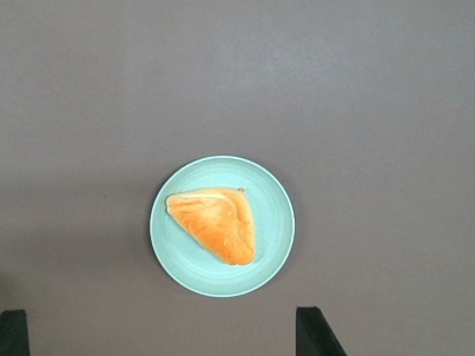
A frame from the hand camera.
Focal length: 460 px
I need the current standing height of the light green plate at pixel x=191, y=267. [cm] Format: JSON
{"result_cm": 1.8}
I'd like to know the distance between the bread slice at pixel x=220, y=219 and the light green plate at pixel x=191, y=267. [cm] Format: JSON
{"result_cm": 8.9}
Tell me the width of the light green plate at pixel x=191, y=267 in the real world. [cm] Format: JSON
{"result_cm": 20.1}
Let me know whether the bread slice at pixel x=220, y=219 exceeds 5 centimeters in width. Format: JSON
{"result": true}
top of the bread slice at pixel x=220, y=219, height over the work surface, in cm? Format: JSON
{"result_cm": 4.2}
